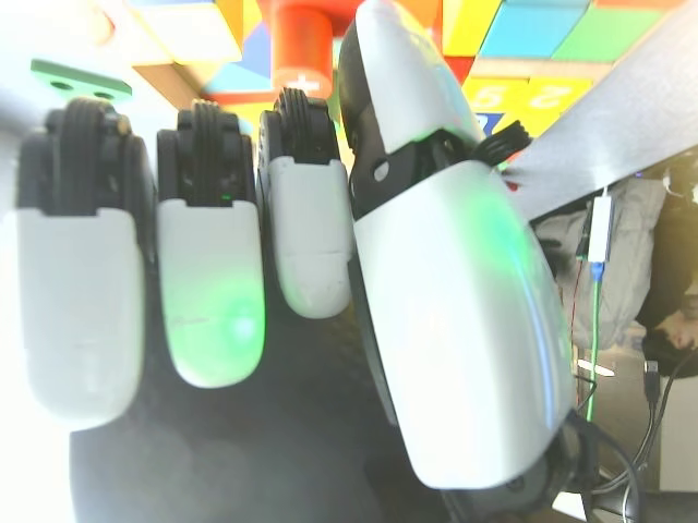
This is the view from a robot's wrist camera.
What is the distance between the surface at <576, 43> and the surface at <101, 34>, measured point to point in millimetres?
194 millimetres
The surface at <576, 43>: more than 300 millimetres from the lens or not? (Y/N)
N
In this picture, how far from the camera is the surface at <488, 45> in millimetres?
141 millimetres
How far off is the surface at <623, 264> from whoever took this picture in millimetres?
1365 millimetres
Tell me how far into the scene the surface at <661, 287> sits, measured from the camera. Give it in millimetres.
1408 millimetres
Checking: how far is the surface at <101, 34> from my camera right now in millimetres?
131 millimetres
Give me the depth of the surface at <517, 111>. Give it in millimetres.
194 millimetres
